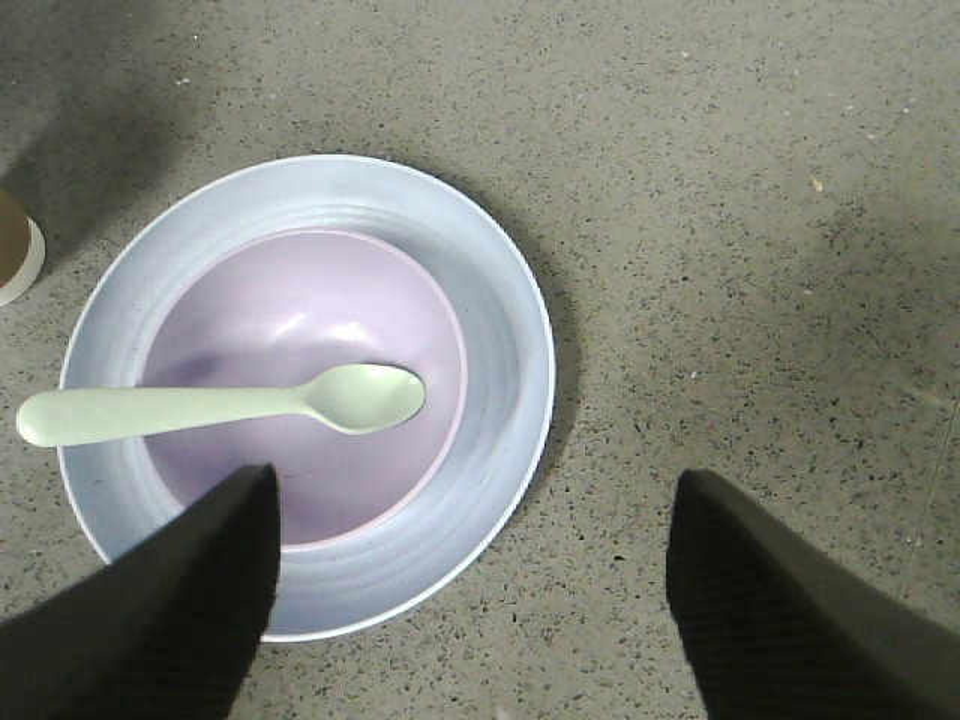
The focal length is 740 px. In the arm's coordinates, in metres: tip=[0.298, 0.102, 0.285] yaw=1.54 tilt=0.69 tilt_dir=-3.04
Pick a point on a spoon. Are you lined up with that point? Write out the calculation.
Spoon: pixel (362, 398)
Where the gripper would land if lowered straight down: (522, 554)
Error right in the image ~ -0.071 m
Error up in the image ~ 0.066 m
Image right, in the arm's axes = (cos(yaw), sin(yaw)) = (cos(1.54), sin(1.54)) = (0.031, 1.000)
Image up, in the arm's axes = (-sin(yaw), cos(yaw)) = (-1.000, 0.031)
Move = error right * image right + error up * image up = -0.071 * (0.031, 1.000) + 0.066 * (-1.000, 0.031) = (-0.068, -0.069) m
New position = tip + move = (0.298, 0.102) + (-0.068, -0.069) = (0.230, 0.033) m
Distance to move = sqrt((-0.068)**2 + (-0.069)**2) = 0.097 m
Lined up (within 0.02 m)? 0.097 >= 0.02, so no
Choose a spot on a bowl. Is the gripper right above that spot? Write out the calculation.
Bowl: pixel (348, 578)
Where the gripper would land if lowered straight down: (522, 554)
Error right in the image ~ -0.074 m
Error up in the image ~ -0.011 m
Image right, in the arm's axes = (cos(yaw), sin(yaw)) = (cos(1.54), sin(1.54)) = (0.031, 1.000)
Image up, in the arm's axes = (-sin(yaw), cos(yaw)) = (-1.000, 0.031)
Move = error right * image right + error up * image up = -0.074 * (0.031, 1.000) + (-0.011) * (-1.000, 0.031) = (0.009, -0.074) m
New position = tip + move = (0.298, 0.102) + (0.009, -0.074) = (0.307, 0.028) m
Distance to move = sqrt(0.009**2 + (-0.074)**2) = 0.075 m
Lined up (within 0.02 m)? 0.075 >= 0.02, so no
